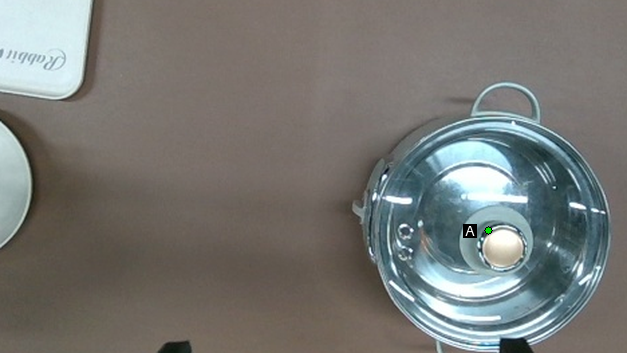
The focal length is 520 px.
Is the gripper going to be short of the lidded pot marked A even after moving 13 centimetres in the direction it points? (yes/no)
Yes.
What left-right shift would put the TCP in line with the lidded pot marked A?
Right 11.4 centimetres.
